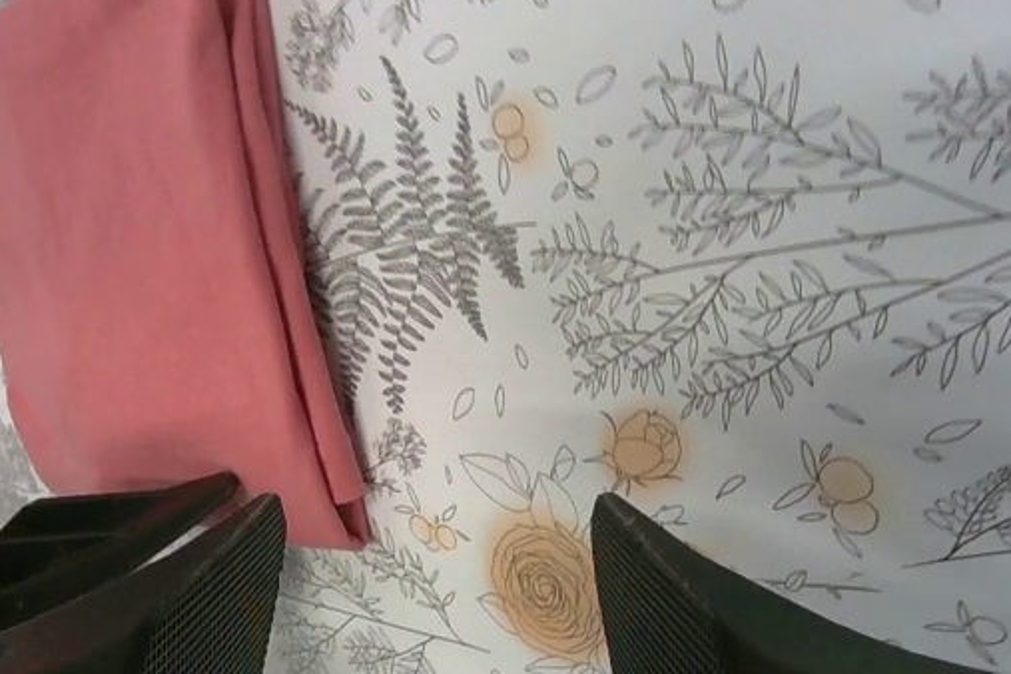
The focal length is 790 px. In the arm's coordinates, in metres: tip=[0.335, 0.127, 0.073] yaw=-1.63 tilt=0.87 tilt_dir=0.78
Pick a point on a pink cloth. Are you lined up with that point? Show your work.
Pink cloth: at (94, 132)
Going straight down, the gripper lands at: (603, 429)
Gap right in the picture ~ -0.189 m
Gap up in the picture ~ 0.071 m
Picture right, in the arm's axes = (cos(yaw), sin(yaw)) = (cos(-1.63), sin(-1.63)) = (-0.059, -0.998)
Picture up, in the arm's axes = (-sin(yaw), cos(yaw)) = (0.998, -0.059)
Move = gap right * picture right + gap up * picture up = -0.189 * (-0.059, -0.998) + 0.071 * (0.998, -0.059) = (0.082, 0.184) m
Goal = tip + move = (0.335, 0.127) + (0.082, 0.184) = (0.417, 0.311) m
Length of the move = sqrt(0.082**2 + 0.184**2) = 0.201 m
Lined up (within 0.02 m)? 0.201 >= 0.02, so no
